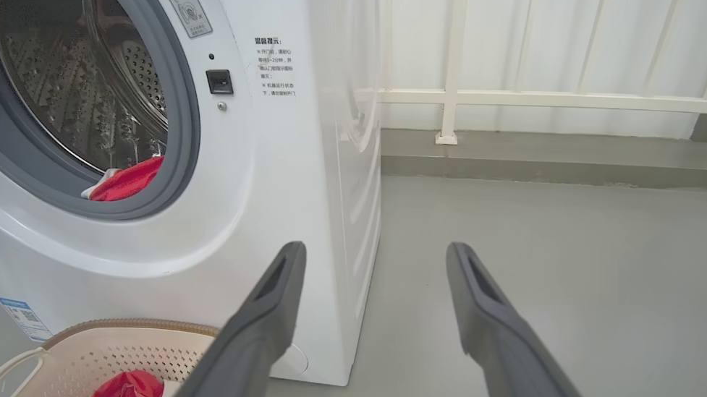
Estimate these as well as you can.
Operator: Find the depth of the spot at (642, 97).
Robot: About 1.059 m.
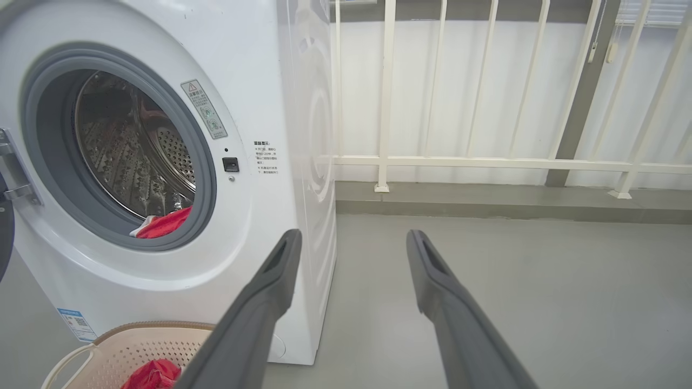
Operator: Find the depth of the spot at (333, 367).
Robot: About 0.587 m.
